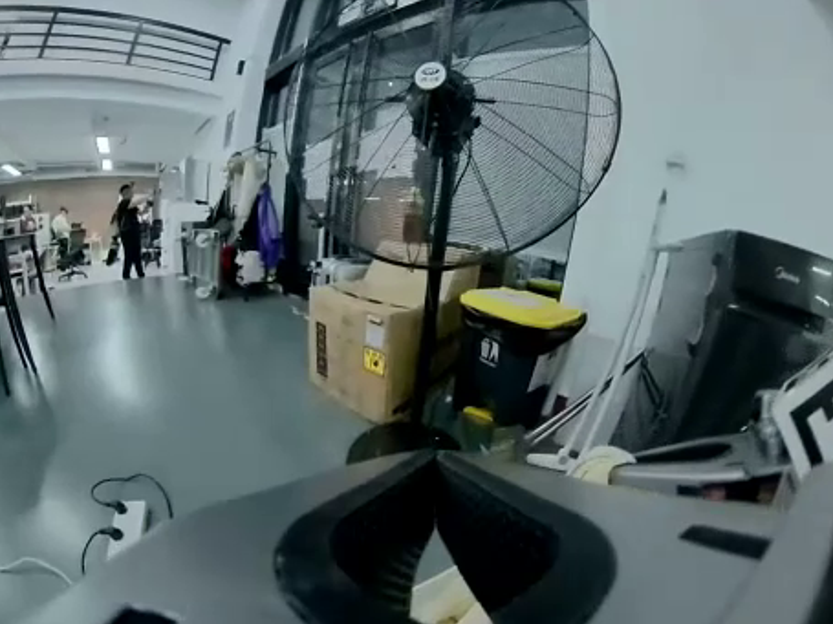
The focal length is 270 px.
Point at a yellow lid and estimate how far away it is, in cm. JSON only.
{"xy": [519, 308], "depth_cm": 90.1}
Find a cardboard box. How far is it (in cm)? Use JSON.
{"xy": [365, 324], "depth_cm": 96.6}
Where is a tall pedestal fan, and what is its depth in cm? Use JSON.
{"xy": [454, 108], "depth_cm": 51.0}
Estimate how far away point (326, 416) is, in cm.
106.1
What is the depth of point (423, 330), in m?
0.730
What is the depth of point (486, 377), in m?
1.065
